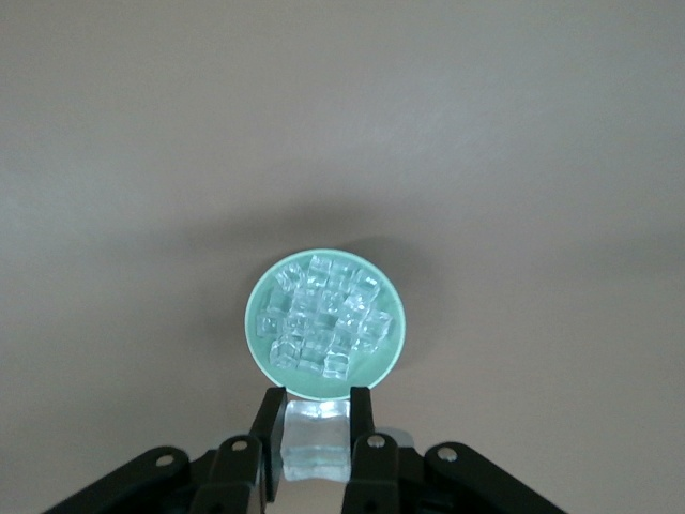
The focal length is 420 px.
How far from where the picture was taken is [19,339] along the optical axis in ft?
1.382

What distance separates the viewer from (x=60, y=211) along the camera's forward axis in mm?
394

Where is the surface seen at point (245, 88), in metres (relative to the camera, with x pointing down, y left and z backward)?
(-0.151, 0.088, -0.366)

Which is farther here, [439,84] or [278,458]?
[439,84]

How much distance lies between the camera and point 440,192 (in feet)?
1.239

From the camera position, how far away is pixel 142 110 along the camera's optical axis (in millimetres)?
373

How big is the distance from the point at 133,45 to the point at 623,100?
17.02 inches

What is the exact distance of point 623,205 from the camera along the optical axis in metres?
0.374

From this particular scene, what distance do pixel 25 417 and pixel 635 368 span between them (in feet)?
2.072

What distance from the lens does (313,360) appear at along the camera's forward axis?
37.5 centimetres

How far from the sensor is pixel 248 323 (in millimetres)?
351

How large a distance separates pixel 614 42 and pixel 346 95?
23.2 centimetres

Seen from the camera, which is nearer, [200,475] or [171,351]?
[200,475]

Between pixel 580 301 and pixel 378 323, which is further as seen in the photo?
pixel 580 301

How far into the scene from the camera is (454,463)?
0.104 m

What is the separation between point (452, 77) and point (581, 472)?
41.8 cm

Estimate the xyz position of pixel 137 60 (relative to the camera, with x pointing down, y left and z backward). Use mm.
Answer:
(-176, 184, -365)

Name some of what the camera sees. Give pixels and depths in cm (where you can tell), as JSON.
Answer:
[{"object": "green bowl", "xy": [256, 321], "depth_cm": 36.1}, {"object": "clear ice cube", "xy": [317, 442]}, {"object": "brown tabletop", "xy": [514, 140], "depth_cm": 36.7}]
